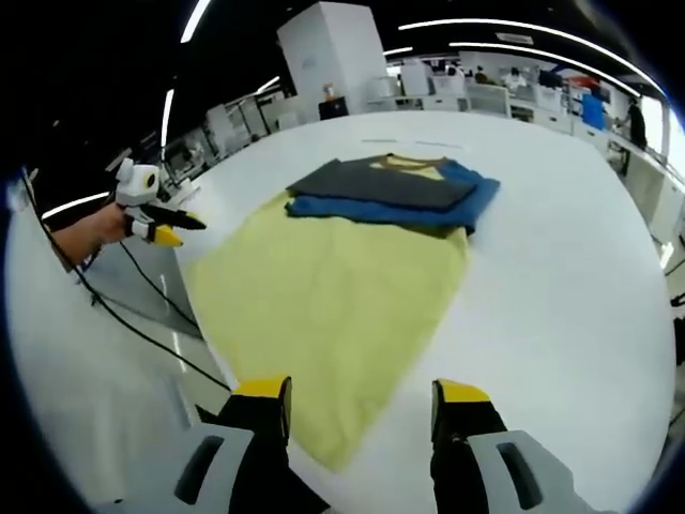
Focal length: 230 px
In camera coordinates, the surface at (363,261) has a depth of 0.216 m.
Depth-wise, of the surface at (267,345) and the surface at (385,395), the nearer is the surface at (385,395).
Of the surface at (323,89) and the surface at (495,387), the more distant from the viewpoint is the surface at (323,89).
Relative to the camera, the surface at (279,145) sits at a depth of 0.960 m.
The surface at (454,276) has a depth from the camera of 0.174 m.
